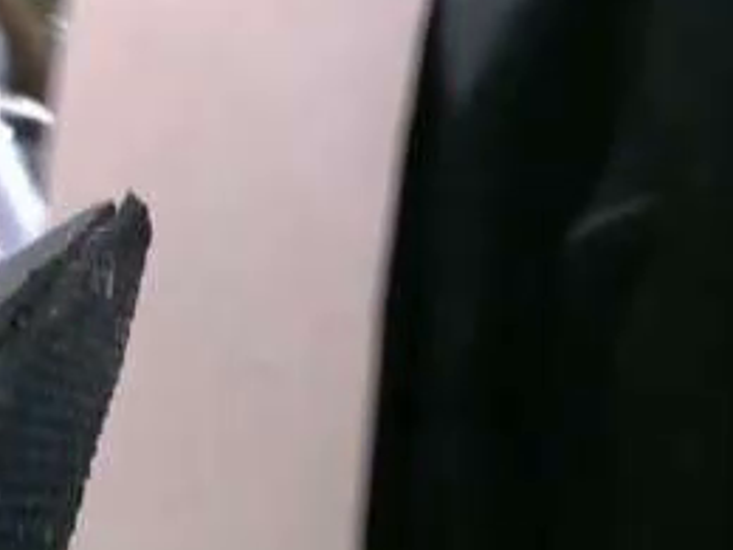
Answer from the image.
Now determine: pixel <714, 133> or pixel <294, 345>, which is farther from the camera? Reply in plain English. Of pixel <714, 133> and pixel <294, 345>, the camera is farther from pixel <294, 345>.
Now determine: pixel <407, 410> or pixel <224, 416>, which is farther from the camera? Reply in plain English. Of pixel <407, 410> and pixel <224, 416>, the camera is farther from pixel <224, 416>.
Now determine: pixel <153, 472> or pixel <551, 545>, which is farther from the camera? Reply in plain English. Of pixel <153, 472> and pixel <551, 545>, the camera is farther from pixel <153, 472>.
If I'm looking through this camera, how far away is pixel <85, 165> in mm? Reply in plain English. The depth of pixel <85, 165> is 726 mm.
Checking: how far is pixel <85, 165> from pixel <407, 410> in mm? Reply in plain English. Pixel <85, 165> and pixel <407, 410> are 398 mm apart.
